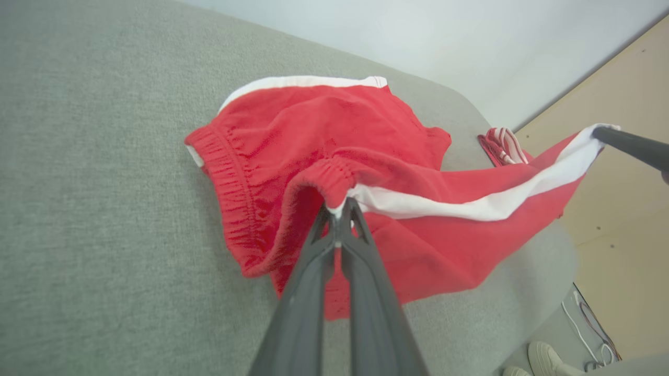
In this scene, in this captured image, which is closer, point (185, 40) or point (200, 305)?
point (200, 305)

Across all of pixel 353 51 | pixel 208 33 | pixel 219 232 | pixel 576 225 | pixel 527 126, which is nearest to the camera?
pixel 219 232

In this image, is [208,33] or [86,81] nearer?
[86,81]

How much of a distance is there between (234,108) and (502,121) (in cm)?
128.2

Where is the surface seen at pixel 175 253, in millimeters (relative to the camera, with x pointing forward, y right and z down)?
(145, -93, 32)

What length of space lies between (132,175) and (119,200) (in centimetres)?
1.8

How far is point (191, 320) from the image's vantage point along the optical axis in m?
0.135

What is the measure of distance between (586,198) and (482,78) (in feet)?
2.400

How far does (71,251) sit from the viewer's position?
0.122m

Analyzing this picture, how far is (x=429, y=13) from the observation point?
1.907 feet

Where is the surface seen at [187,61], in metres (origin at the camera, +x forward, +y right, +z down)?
(0.223, -0.134, -0.125)

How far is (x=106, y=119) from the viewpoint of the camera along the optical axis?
0.525ft

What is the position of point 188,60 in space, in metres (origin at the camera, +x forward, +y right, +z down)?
(0.224, -0.133, -0.126)

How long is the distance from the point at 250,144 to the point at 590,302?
1.496 meters

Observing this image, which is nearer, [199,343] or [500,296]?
[199,343]

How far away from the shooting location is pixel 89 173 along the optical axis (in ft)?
0.462

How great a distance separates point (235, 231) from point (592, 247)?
1454mm

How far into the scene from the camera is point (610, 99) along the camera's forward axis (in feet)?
3.094

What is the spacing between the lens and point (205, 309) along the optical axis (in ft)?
0.462

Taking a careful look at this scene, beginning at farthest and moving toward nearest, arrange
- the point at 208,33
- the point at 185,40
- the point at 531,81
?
the point at 531,81 → the point at 208,33 → the point at 185,40

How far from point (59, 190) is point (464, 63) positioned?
925mm

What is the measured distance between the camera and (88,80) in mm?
168

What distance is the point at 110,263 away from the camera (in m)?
0.128
